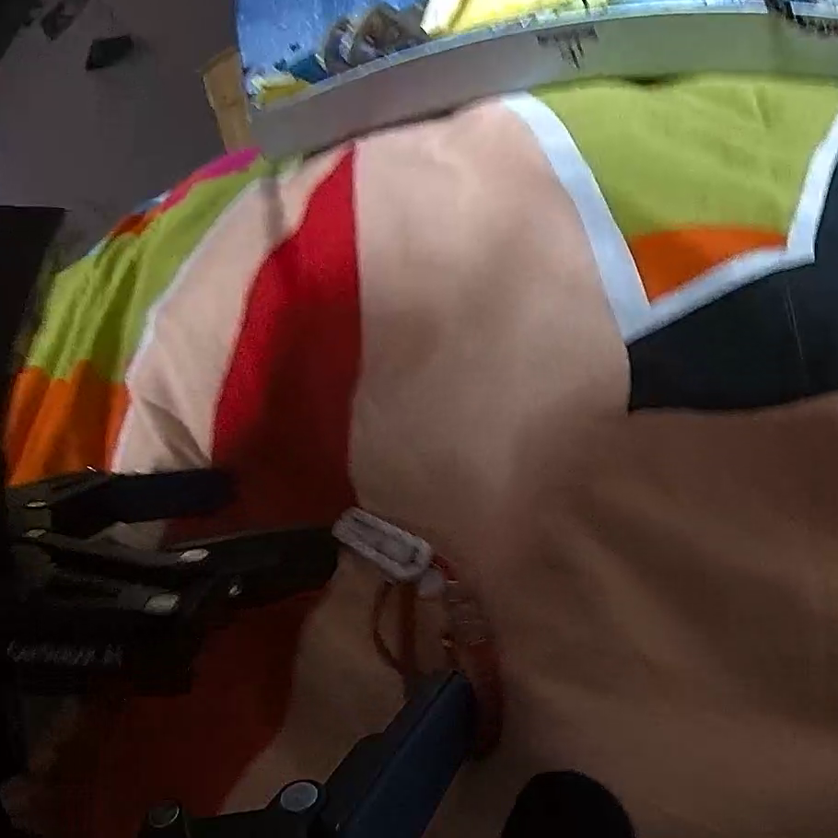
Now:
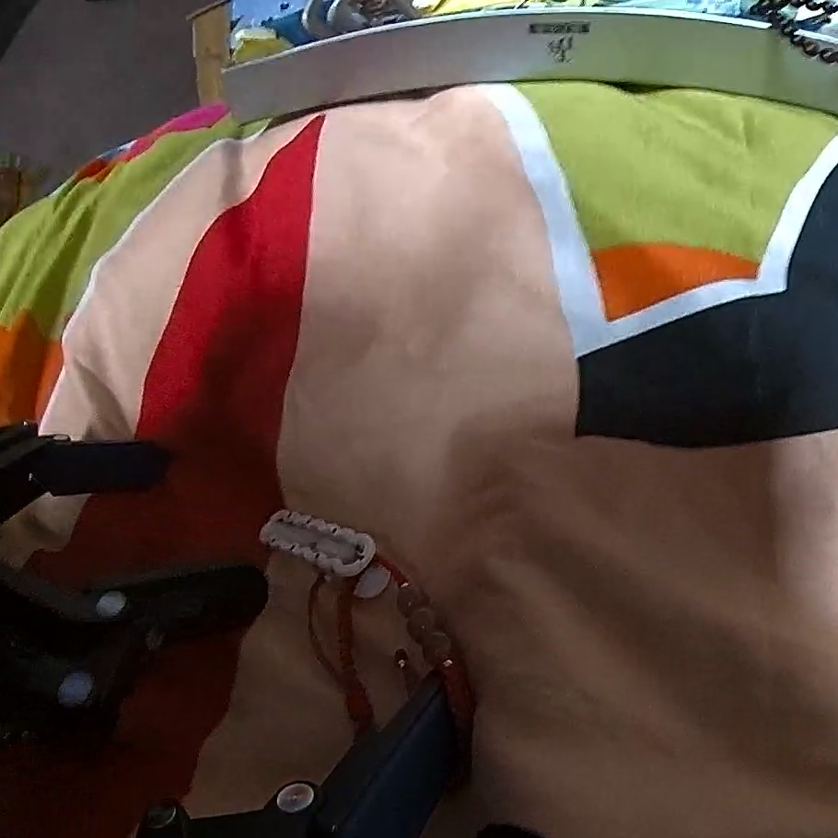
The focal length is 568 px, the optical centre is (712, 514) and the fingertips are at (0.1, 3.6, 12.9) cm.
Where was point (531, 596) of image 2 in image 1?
[588, 568]
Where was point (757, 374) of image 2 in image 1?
[796, 337]
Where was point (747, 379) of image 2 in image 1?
[787, 343]
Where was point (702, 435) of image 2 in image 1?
[747, 400]
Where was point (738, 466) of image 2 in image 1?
[783, 426]
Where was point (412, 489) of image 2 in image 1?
[477, 479]
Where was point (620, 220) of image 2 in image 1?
[651, 208]
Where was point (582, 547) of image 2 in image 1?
[638, 517]
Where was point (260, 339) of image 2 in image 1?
[322, 359]
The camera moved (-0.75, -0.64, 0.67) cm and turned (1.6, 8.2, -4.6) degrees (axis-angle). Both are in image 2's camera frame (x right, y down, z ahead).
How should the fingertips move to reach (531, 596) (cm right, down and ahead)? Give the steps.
Same point in image 1: (588, 568)
Lens distortion: too large to triangulate
Depth: about 12.2 cm
Right of the camera: about -4.1 cm
Down from the camera: about 1.8 cm
From the fingertips = (right, down, depth) - fingertips = (-4.1, 1.8, 12.2) - (0.1, 3.6, 12.9) = (-4.2, -1.8, -0.7) cm
Between the fingers? no
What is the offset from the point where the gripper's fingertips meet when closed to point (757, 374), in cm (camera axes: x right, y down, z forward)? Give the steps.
Same point in image 1: (796, 337)
Lens distortion: small
Without the rotation = (796, 337) rotated by (-1.6, -8.2, 4.6) degrees = (727, 360)
Disparity in x = 727 - 757 = -30 px
Pixels from centre = 727 - 712 = 15 px
Depth = (focal length * move right - pixels from centre * move ahead) / disparity = (568 * (-0.75) - 15 * 0.67) / (-30) = (-426 - 10.05) / (-30) = -436.05 / (-30) = 14.5 cm
Right of the camera = (x - centre x) * depth / focal length = (757 - 712) * 14.5 / 568 = 1.1 cm
Down from the camera = (y - centre y) * depth / focal length = (374 - 514) * 14.5 / 568 = -3.6 cm
From the fingertips = (right, down, depth) - fingertips = (1.1, -3.6, 14.5) - (0.1, 3.6, 12.9) = (1.0, -7.2, 1.6) cm
Between the fingers? no
